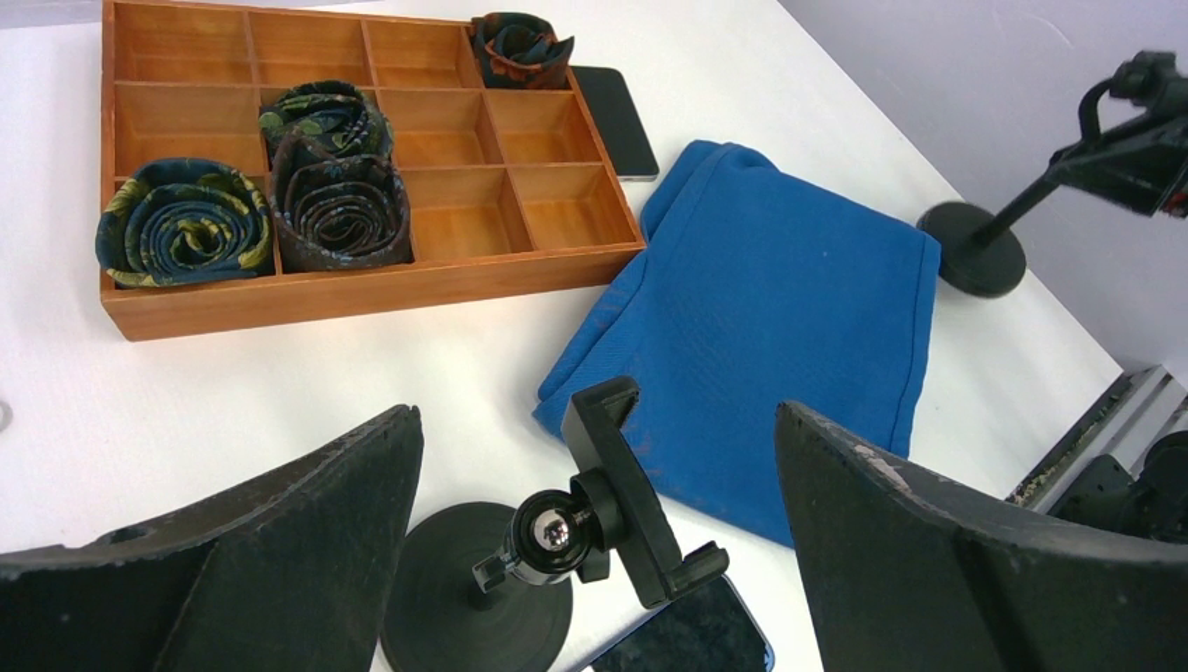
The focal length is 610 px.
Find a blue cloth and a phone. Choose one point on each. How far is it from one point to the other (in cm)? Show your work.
Blue cloth: at (765, 308), depth ≈ 49.3 cm
Phone: at (600, 80), depth ≈ 61.8 cm
Offset across the image ≈ 27.6 cm
Depth offset = 61.8 - 49.3 = 12.5 cm
Distance = sqrt(offset across the image^2 + depth offset^2) = sqrt(27.6^2 + 12.5^2) = 30.3 cm
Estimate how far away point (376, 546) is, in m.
0.117
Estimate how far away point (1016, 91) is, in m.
0.713
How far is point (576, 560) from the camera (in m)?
0.196
